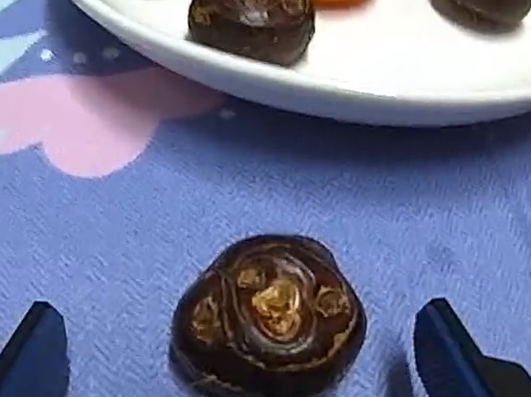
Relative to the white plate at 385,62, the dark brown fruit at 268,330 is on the left in the image.
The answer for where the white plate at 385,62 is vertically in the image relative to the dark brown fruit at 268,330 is up.
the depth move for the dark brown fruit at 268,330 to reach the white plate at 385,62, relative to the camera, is farther
